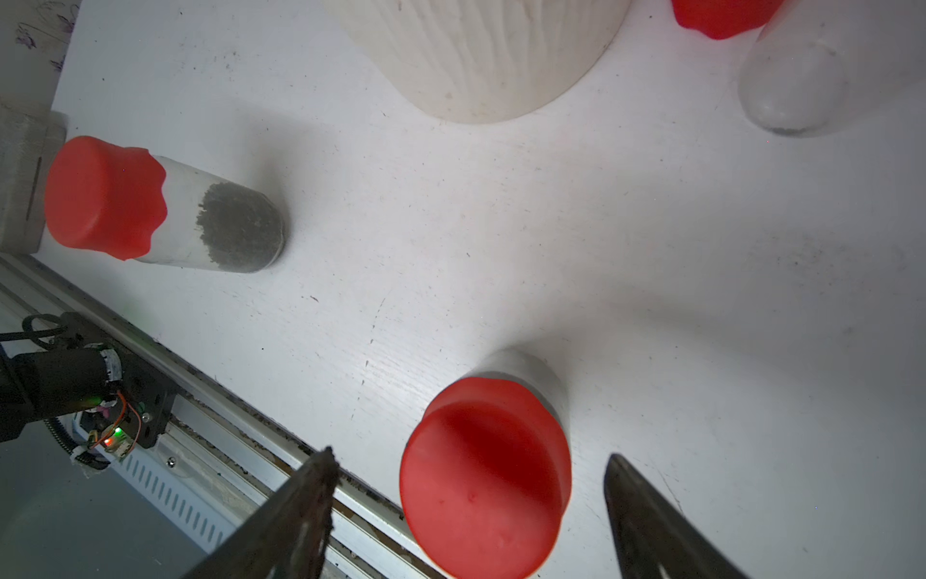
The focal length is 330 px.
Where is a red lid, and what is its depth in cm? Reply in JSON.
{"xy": [104, 199], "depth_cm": 18.9}
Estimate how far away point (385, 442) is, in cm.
27.6
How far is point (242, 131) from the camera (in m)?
0.338
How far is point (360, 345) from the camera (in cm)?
28.7
